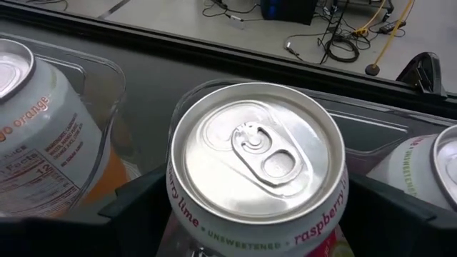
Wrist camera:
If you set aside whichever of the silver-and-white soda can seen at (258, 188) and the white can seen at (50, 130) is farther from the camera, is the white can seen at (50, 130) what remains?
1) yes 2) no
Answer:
2) no
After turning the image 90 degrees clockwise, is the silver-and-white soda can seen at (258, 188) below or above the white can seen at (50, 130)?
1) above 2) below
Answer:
2) below
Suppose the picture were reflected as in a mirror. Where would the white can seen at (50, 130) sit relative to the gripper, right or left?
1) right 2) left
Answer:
1) right
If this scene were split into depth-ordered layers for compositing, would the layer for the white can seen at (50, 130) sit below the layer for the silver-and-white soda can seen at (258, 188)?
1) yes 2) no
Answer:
1) yes
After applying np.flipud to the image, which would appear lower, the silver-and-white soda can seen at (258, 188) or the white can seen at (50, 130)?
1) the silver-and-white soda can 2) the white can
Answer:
2) the white can
